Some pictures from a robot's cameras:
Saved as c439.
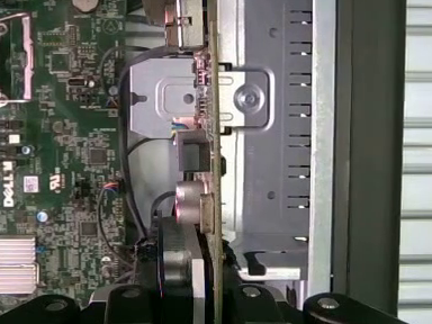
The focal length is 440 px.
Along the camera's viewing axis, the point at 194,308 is 11.3 centimetres out.
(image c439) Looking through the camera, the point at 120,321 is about 9.3 centimetres away.
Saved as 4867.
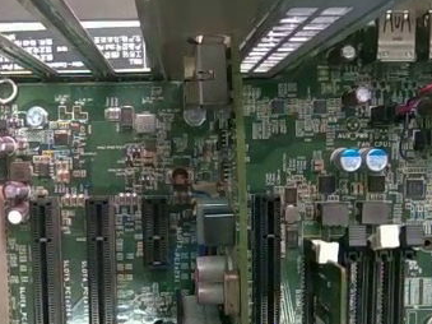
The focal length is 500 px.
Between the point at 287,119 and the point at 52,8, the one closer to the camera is the point at 52,8.
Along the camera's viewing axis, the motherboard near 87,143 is 18.4 centimetres out.
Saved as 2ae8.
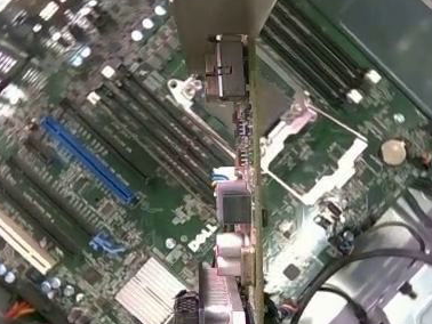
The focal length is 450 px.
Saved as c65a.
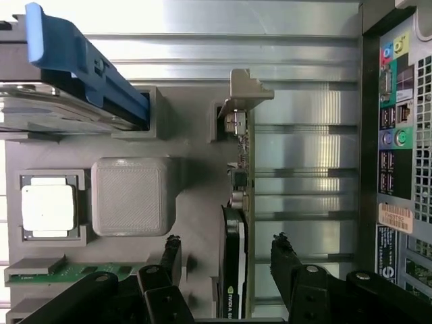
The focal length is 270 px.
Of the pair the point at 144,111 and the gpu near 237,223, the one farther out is the point at 144,111.
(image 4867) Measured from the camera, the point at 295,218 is 19.1 centimetres away.
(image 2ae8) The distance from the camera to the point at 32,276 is 34.3 centimetres.
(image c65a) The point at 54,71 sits 8.5 centimetres from the camera.
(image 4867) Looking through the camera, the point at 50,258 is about 18.1 centimetres away.
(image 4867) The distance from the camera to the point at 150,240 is 17.8 centimetres.
